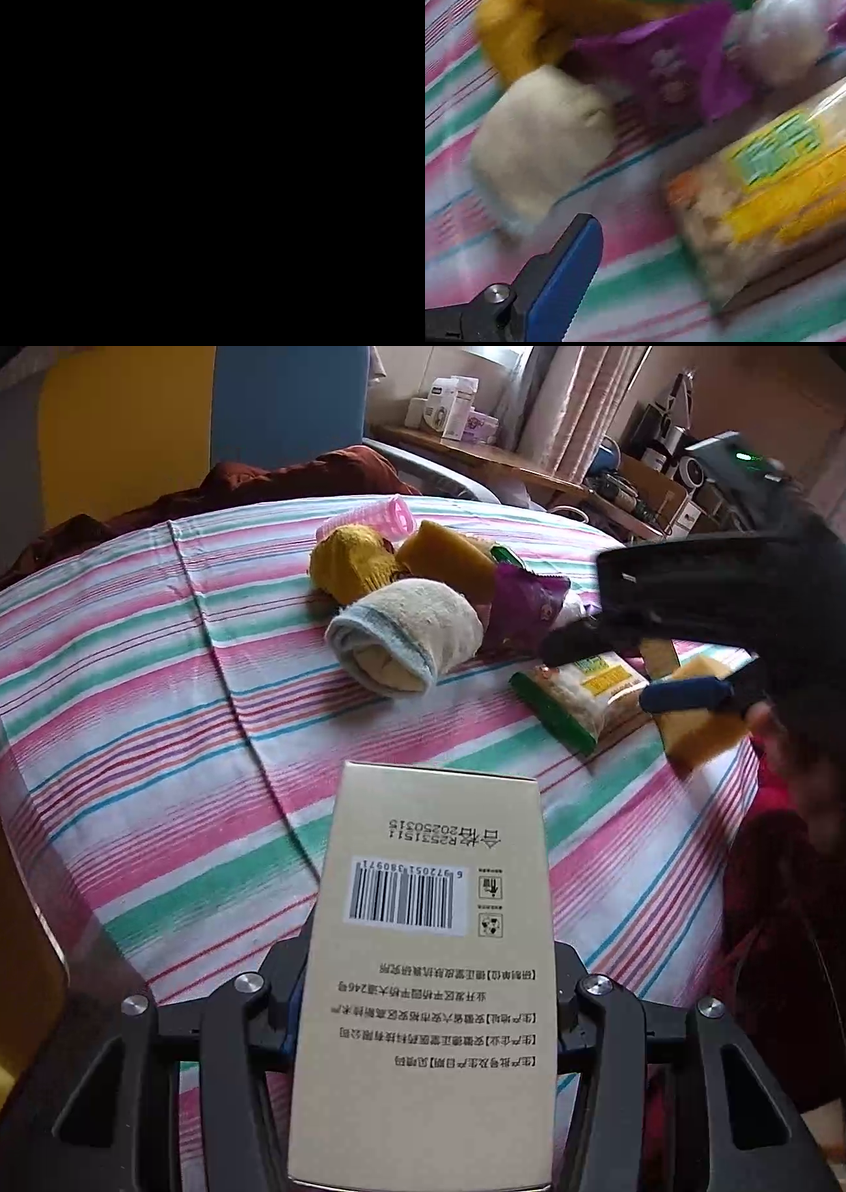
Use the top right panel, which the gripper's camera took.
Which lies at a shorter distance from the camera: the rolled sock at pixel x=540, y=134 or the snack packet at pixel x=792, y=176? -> The nearer one is the snack packet.
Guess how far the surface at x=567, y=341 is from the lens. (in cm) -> It's roughly 17.6 centimetres from the lens.
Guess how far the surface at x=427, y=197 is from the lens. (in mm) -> The camera is 247 millimetres from the surface at x=427, y=197.
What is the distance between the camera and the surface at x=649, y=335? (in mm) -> It's about 158 millimetres away.
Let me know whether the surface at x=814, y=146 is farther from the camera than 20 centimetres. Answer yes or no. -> No.
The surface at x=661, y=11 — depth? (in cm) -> 13.9 centimetres from the camera.
